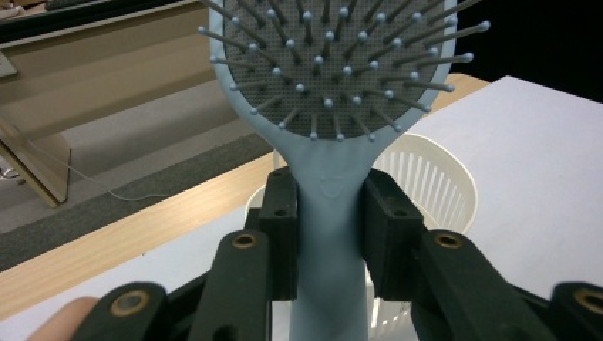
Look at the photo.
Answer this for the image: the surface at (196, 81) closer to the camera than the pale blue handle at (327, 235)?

nope

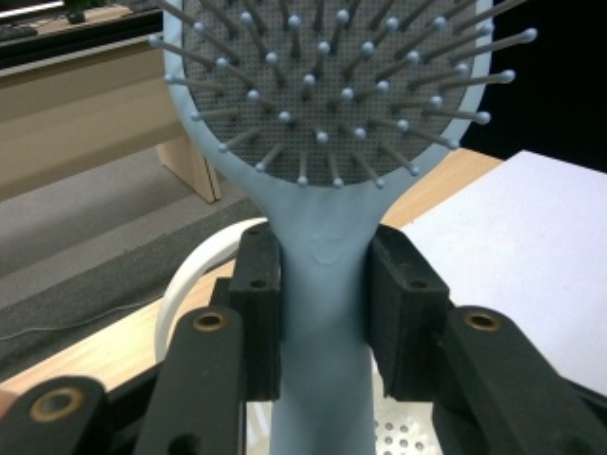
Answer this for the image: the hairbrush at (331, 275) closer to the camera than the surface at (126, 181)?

yep

